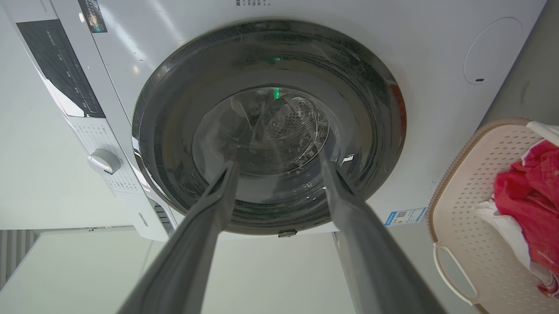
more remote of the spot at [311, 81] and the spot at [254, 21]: spot at [311, 81]
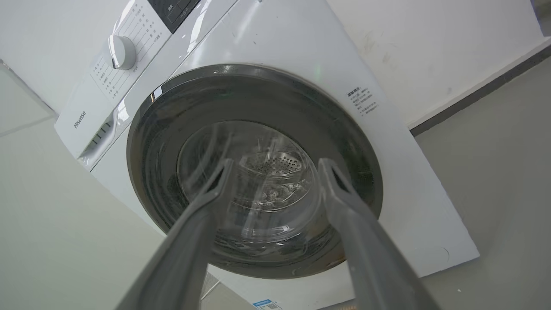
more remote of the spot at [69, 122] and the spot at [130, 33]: spot at [69, 122]
